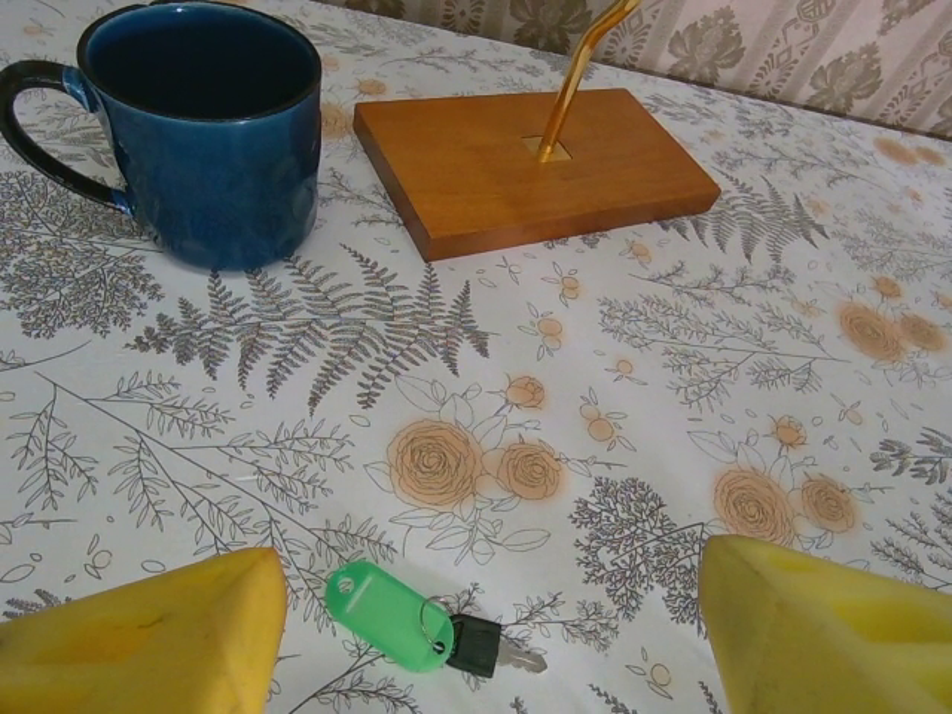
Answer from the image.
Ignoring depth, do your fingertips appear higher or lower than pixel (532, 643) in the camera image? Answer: higher
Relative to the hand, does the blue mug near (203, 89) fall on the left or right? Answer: left
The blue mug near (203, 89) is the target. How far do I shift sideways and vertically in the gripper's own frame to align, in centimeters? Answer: left: 13.2 / up: 6.7
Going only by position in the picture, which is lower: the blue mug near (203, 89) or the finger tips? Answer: the finger tips
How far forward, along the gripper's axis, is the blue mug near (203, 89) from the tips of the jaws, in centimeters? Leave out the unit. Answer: 22.6
